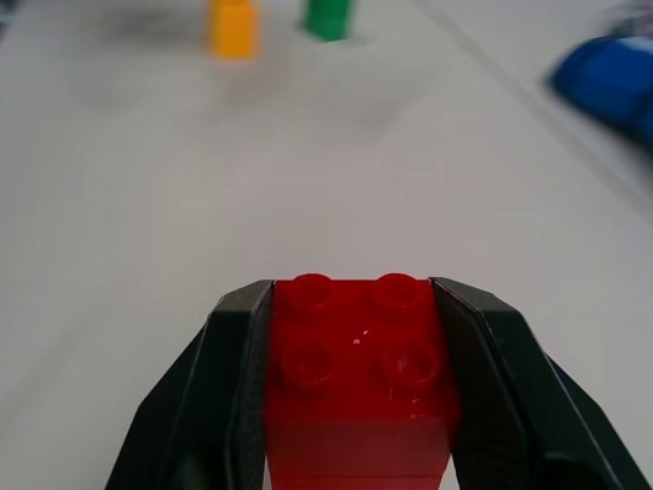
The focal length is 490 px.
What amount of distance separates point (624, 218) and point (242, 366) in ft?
0.971

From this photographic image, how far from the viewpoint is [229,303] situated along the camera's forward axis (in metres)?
0.078

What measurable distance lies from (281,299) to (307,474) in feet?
0.104

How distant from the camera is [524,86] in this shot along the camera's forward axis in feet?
1.334

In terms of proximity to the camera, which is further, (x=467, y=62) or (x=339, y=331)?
(x=467, y=62)

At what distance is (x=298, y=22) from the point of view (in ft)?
1.396

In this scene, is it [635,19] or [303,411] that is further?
[635,19]

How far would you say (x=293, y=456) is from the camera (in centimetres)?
8.1

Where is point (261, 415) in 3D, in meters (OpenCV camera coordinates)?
(-0.010, 0.026, 0.072)

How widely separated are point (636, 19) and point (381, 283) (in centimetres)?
57.0

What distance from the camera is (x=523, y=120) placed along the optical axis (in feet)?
1.187

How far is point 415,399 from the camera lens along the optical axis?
75 millimetres

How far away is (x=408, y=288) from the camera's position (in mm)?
90

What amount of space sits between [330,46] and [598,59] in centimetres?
21.1

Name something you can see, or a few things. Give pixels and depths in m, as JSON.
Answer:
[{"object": "red cube", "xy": [356, 394], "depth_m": 0.076}, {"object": "yellow-orange cube", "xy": [233, 22], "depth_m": 0.337}]

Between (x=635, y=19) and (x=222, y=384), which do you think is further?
(x=635, y=19)

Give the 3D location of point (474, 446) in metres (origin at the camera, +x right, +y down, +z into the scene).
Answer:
(0.021, 0.029, 0.069)

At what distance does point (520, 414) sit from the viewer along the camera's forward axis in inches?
2.31
